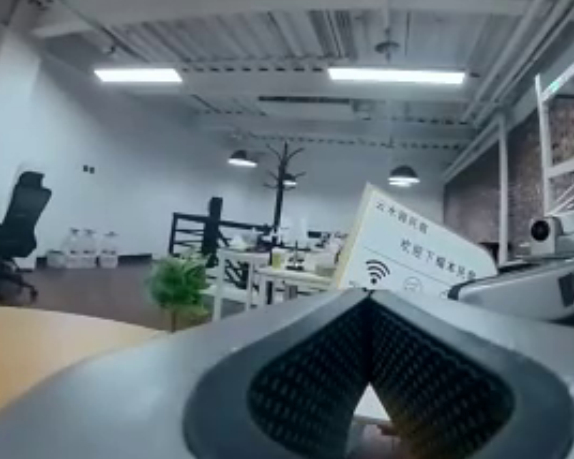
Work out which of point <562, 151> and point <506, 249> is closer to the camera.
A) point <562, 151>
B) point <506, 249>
A) point <562, 151>

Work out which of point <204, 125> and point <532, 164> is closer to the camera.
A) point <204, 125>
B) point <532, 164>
B) point <532, 164>

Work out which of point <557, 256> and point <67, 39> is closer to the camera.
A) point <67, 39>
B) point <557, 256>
B) point <557, 256>

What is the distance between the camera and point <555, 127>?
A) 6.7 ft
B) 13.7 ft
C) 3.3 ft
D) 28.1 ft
A) 6.7 ft

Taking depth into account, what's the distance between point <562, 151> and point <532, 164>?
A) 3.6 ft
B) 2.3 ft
B) 2.3 ft

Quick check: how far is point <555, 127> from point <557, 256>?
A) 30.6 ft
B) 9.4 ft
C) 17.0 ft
B) 9.4 ft

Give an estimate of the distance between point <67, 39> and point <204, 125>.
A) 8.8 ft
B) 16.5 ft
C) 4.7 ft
A) 8.8 ft

